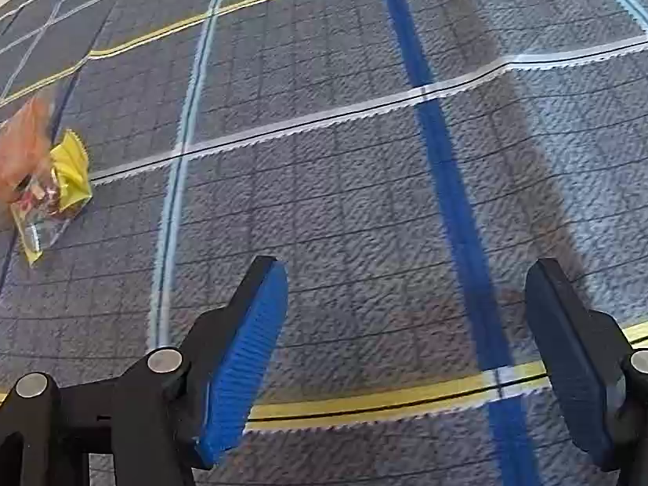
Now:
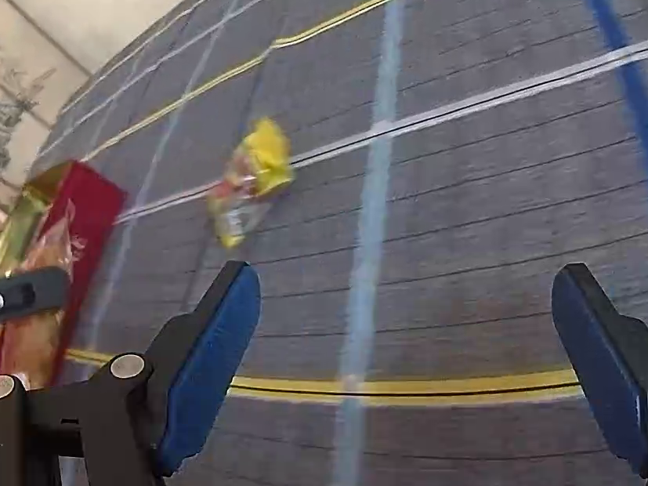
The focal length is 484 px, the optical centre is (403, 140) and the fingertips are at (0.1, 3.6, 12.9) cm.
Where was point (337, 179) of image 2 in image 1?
[136, 198]
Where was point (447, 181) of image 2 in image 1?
[243, 206]
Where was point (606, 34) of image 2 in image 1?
[411, 71]
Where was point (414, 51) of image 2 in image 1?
[223, 74]
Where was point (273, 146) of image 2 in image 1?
[75, 161]
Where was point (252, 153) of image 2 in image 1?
[55, 166]
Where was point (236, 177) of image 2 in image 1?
[39, 190]
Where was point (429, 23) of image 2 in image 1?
[242, 47]
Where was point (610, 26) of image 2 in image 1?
[417, 63]
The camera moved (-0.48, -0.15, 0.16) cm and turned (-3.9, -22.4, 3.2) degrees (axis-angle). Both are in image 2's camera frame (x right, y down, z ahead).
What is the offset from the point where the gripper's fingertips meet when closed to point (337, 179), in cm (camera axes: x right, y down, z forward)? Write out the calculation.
Same point in image 1: (136, 198)
Lens distortion: too large to triangulate
Estimated depth ≈ 20.4 cm
Right of the camera = (x - centre x) × depth / focal length = (337 - 403) × 20.4 / 484 = -2.8 cm
Down from the camera = (y - centre y) × depth / focal length = (179 - 140) × 20.4 / 484 = 1.6 cm
Offset = (right, down, depth) - fingertips = (-2.8, 1.6, 20.4) - (0.1, 3.6, 12.9) = (-2.9, -2.0, 7.5) cm
Between the fingers? no
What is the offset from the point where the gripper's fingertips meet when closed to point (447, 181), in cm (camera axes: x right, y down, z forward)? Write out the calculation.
Same point in image 1: (243, 206)
Lens distortion: small
Without the rotation = (243, 206) rotated by (3.9, 22.4, -3.2) degrees = (441, 173)
Disparity in y = 173 - 181 = -8 px, too small to triangulate
Estimated depth ≈ 17.2 cm
Right of the camera = (x - centre x) × depth / focal length = (447 - 403) × 17.2 / 484 = 1.6 cm
Down from the camera = (y - centre y) × depth / focal length = (181 - 140) × 17.2 / 484 = 1.5 cm
Offset = (right, down, depth) - fingertips = (1.6, 1.5, 17.2) - (0.1, 3.6, 12.9) = (1.5, -2.1, 4.3) cm
Between the fingers? no
